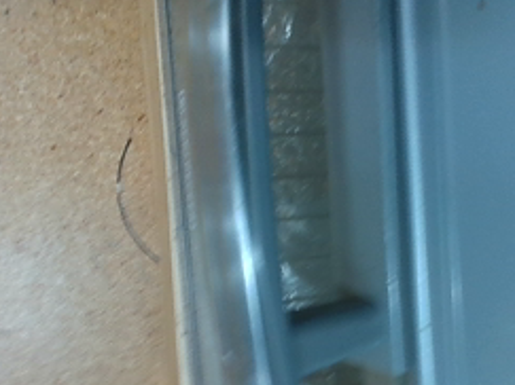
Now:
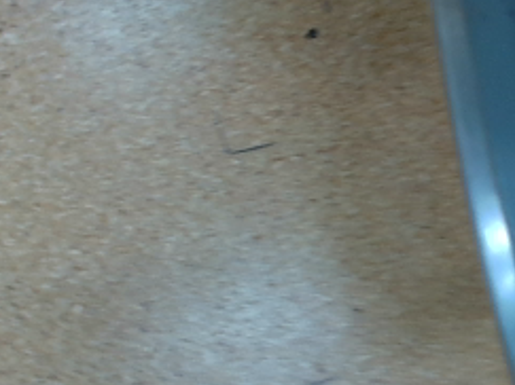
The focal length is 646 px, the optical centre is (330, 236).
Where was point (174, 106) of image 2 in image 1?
out of view
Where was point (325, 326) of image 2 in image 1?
out of view
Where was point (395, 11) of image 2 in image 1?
out of view
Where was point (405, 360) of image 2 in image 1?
out of view
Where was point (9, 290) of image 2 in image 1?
out of view
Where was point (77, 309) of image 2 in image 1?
out of view
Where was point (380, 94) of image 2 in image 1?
out of view
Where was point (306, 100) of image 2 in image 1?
out of view
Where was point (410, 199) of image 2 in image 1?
out of view
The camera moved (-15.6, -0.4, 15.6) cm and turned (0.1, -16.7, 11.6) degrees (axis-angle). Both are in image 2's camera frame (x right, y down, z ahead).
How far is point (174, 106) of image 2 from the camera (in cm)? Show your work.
In image 1: out of view, so can't triangulate
Estimated depth: about 21.9 cm
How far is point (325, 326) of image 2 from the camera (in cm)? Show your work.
In image 1: out of view, so can't triangulate
Estimated depth: about 22.7 cm
